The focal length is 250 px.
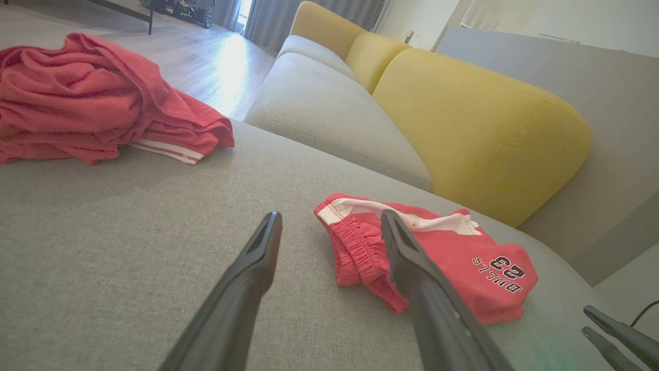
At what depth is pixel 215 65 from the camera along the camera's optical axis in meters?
1.795

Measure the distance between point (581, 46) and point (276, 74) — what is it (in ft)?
3.463

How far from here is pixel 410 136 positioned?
40.25 inches

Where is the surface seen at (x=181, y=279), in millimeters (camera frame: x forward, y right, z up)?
(178, -106, -59)

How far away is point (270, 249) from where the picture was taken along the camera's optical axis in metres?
0.085

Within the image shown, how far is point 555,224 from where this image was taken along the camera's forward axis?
28.76 inches

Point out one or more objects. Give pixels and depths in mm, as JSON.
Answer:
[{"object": "shorts", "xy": [463, 257], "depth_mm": 312}, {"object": "grey sofa seat", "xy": [329, 103], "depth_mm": 783}]

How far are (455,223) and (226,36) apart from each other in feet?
10.709

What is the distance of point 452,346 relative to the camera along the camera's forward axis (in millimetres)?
55

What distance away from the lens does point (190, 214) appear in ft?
0.723

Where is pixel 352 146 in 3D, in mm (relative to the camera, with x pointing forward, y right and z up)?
(654, 61, 130)

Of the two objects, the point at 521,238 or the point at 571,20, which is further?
the point at 571,20

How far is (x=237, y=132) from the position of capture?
0.378 m

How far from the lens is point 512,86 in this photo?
0.692 meters

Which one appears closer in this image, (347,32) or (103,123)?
(103,123)

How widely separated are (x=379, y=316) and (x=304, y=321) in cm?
7.1

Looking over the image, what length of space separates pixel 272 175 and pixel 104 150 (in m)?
0.163

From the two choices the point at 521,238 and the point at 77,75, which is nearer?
the point at 77,75
